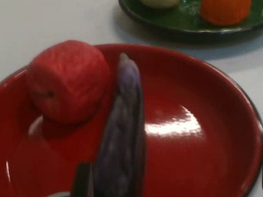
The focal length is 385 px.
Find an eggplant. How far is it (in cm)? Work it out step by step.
Location: (121, 140)
Endpoints: (103, 132), (144, 139)
Apparent size = sqrt((144 - 103)^2 + (139 - 132)^2) = 42 px
Physical size: about 3.3 cm
Depth = focal length * physical size / apparent size = 385 * 3.3 / 42 = 30.2 cm
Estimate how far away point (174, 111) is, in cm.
36.9
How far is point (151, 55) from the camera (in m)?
0.399
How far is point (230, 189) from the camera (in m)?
0.275
